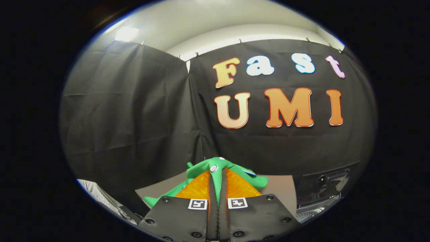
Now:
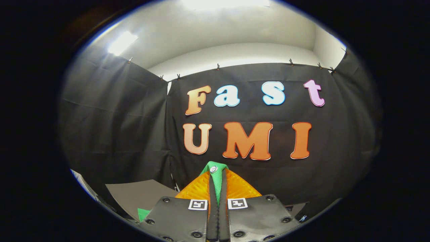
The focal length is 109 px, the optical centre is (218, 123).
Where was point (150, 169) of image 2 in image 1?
[181, 155]
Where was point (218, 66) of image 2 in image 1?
[240, 41]
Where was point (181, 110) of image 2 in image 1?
[209, 85]
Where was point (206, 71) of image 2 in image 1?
[228, 46]
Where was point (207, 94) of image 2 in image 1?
[236, 65]
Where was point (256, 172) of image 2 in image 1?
[301, 141]
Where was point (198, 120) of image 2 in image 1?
[232, 91]
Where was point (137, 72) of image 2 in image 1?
[152, 53]
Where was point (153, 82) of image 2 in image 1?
[171, 62]
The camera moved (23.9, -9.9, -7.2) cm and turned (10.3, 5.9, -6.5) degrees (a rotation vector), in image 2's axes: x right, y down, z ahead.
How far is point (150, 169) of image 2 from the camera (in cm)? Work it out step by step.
In image 1: (181, 155)
Lens distortion: too large to triangulate
Depth by eye ≈ 78.5 cm
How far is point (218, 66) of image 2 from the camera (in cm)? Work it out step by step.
In image 1: (240, 41)
Lens distortion: too large to triangulate
Depth by eye ≈ 106.0 cm
